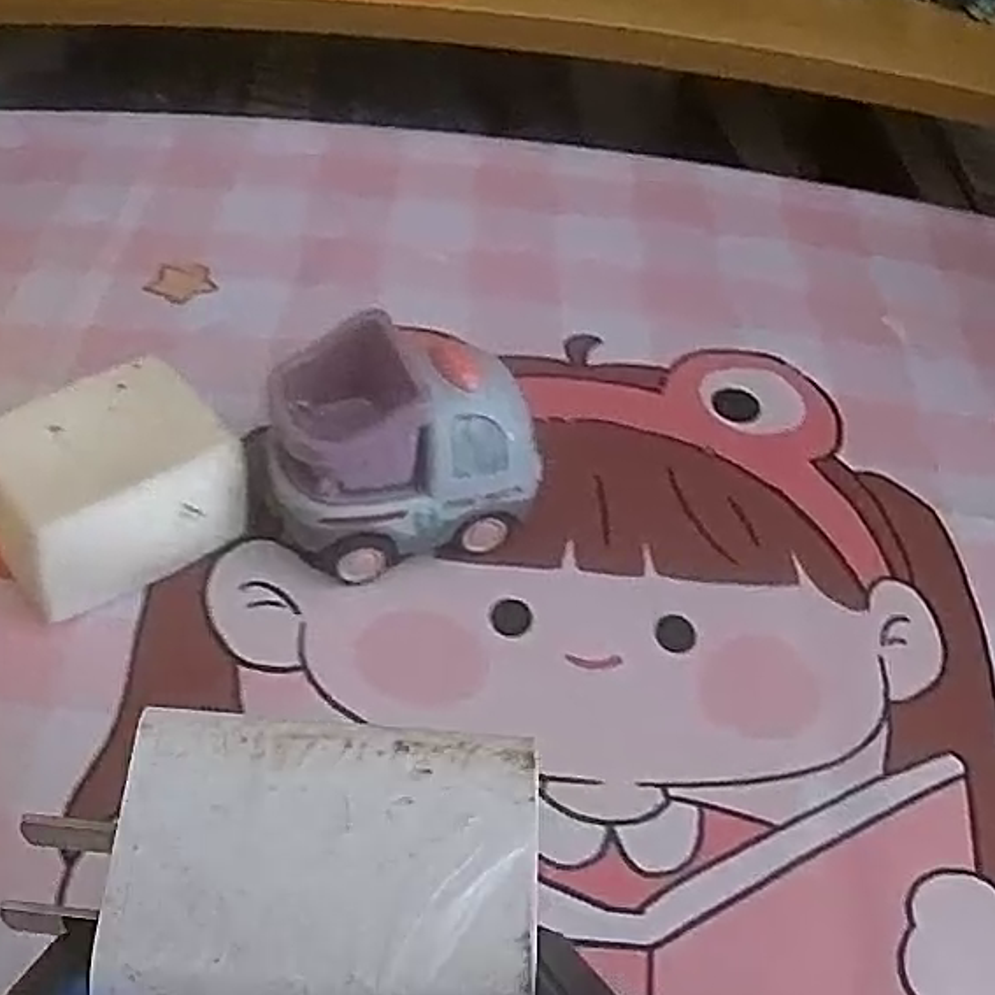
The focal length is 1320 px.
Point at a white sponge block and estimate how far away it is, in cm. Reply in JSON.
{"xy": [106, 479], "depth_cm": 27.5}
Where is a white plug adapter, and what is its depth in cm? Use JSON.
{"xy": [322, 897], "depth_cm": 13.8}
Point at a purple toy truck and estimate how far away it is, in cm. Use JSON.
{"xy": [392, 471], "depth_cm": 27.6}
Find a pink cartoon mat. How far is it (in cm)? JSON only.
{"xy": [874, 362], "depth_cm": 34.9}
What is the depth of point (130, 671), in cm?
27.8
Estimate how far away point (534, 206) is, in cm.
39.7
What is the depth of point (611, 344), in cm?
35.0
